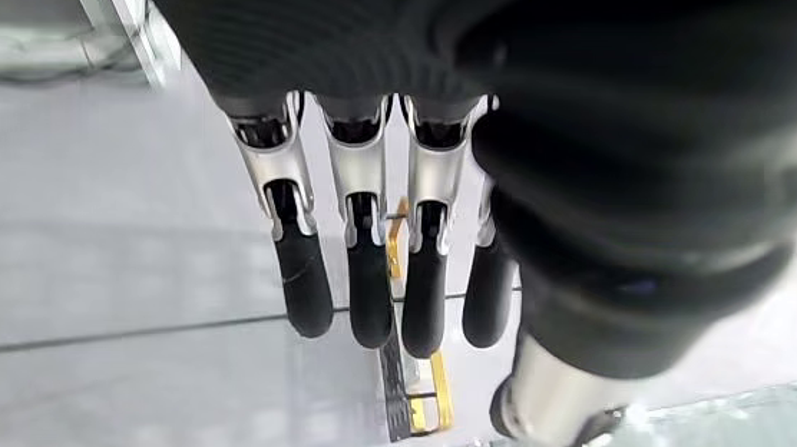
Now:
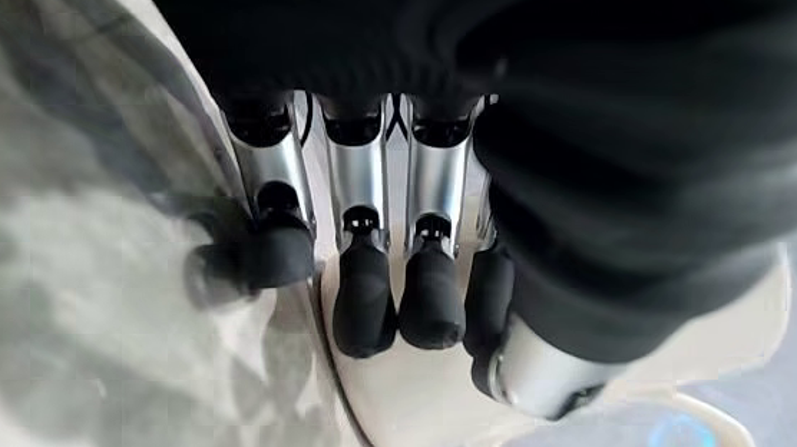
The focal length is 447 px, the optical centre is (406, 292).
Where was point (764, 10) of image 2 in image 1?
on the gripper
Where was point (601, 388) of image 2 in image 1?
on the gripper
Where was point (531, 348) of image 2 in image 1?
on the gripper
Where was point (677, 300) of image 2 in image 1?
on the gripper
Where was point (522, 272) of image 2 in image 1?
on the gripper
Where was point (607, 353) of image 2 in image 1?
on the gripper
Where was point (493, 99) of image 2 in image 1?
on the gripper
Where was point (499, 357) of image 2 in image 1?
on the gripper
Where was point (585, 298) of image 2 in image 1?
on the gripper
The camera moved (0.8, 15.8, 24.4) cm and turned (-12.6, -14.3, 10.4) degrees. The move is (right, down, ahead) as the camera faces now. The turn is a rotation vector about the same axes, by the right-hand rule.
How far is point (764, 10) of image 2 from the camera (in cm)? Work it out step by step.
Same point in image 1: it moves with the camera, so can't triangulate
Depth ≈ 3.9 cm
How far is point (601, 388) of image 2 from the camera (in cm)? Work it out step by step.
Same point in image 1: it moves with the camera, so can't triangulate
Depth ≈ 9.3 cm
